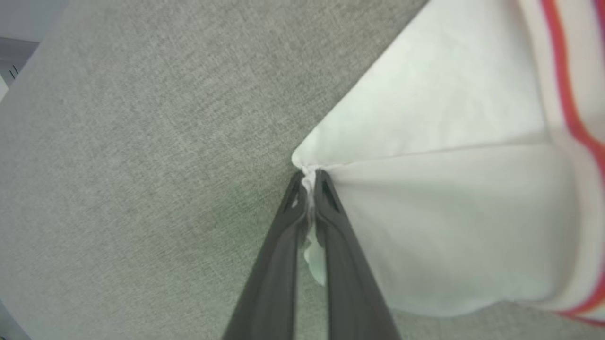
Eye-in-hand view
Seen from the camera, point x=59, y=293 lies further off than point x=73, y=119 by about 3.0cm.
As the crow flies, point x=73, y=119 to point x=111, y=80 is 2.5cm.
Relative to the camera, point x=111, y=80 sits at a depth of 9.4cm.
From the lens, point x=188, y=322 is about 10.4cm away.
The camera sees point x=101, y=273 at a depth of 11.1cm.
